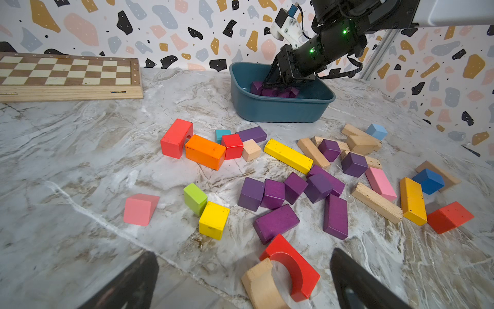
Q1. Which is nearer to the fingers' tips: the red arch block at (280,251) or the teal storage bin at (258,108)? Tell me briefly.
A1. The nearer one: the red arch block.

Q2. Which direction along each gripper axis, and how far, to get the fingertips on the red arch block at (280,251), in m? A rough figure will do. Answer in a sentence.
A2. Using the gripper's own axes, the move from the fingertips to the red arch block at (280,251) is 0.04 m to the right, 0.08 m down and 0.06 m forward.

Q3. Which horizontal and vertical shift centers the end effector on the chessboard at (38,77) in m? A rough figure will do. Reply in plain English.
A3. 0.34 m to the left and 0.07 m up to line up with the chessboard.

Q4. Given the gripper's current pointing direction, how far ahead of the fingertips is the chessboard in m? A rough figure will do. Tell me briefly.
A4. 0.25 m.

